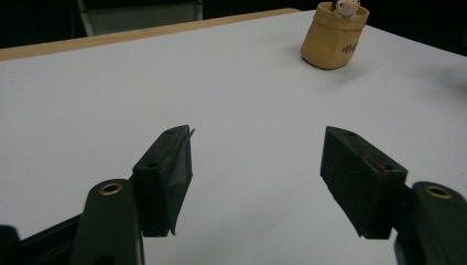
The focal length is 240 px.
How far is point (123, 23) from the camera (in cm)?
151.5
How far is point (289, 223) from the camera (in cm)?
17.3
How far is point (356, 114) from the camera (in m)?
0.287
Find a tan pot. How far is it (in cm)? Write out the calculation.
Location: (333, 35)
Endpoints: (311, 25), (356, 43)
Span in pixels = sqrt((356 - 311)^2 + (43 - 25)^2) = 48 px
True span: about 7.1 cm
Depth = focal length * true span / span in pixels = 240 * 7.1 / 48 = 35.5 cm
